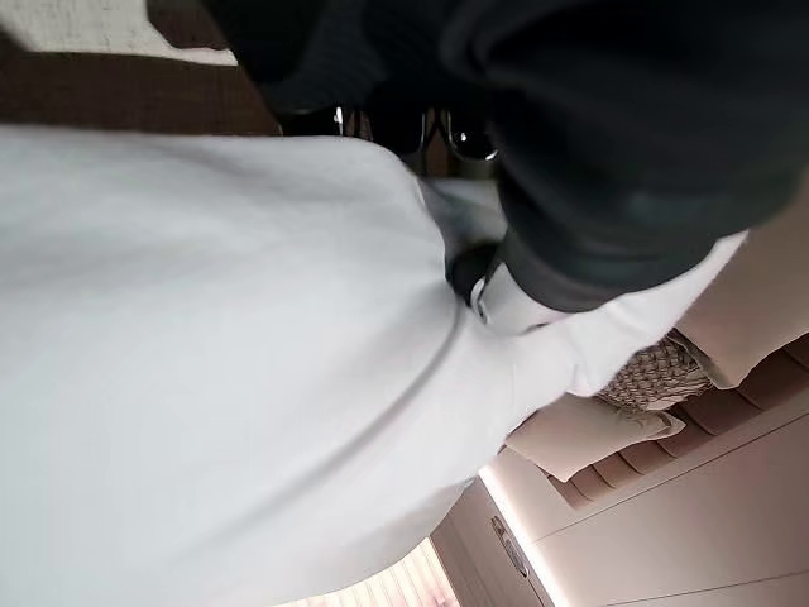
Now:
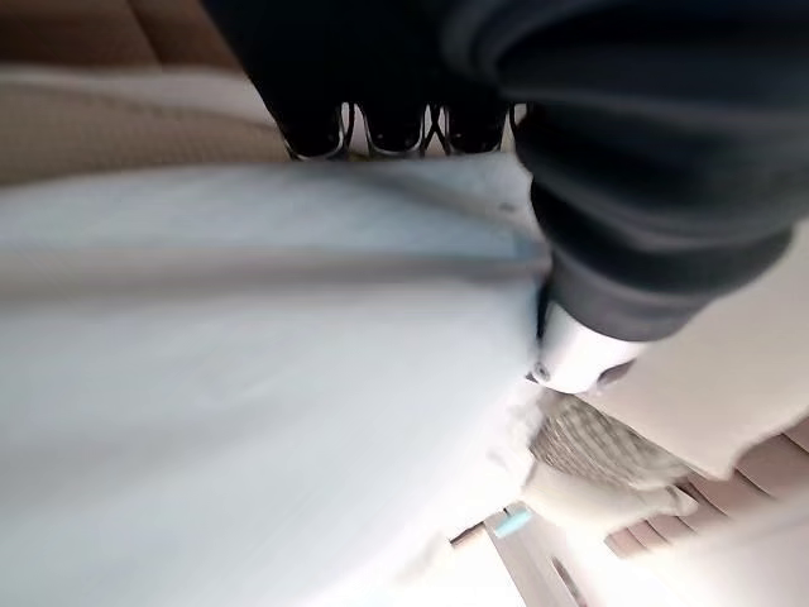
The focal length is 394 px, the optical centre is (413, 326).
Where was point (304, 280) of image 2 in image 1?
out of view
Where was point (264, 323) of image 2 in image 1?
out of view
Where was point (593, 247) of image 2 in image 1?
on the gripper
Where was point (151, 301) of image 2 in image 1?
out of view
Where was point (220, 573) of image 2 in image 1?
out of view
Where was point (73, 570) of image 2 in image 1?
out of view
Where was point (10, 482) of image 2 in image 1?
out of view
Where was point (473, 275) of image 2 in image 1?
out of view
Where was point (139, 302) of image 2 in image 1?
out of view
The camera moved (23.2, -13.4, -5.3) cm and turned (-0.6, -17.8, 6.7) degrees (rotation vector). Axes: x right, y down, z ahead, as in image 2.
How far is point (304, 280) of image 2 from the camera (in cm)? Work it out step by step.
Same point in image 1: out of view, so can't triangulate
Depth by eye ≈ 11.0 cm
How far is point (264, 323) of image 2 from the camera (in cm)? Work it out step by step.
Same point in image 1: out of view, so can't triangulate
Depth by eye ≈ 10.6 cm
